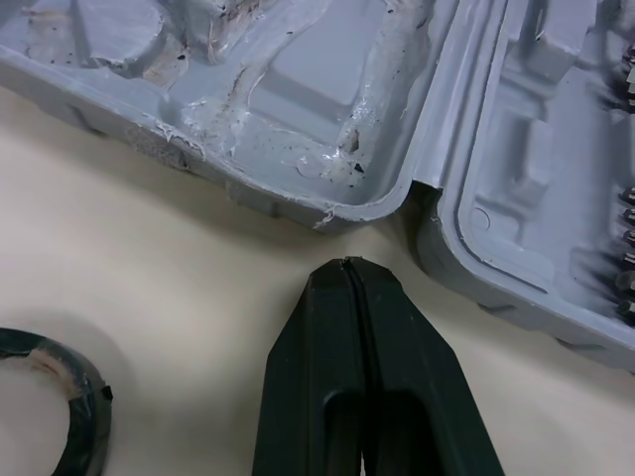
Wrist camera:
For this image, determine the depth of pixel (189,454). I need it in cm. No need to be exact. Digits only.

8

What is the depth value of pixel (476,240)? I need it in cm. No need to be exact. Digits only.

10

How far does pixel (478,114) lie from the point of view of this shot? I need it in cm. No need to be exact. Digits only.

11

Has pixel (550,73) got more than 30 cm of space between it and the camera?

no

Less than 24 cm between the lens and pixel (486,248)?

yes

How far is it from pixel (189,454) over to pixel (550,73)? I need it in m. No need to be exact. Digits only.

0.15

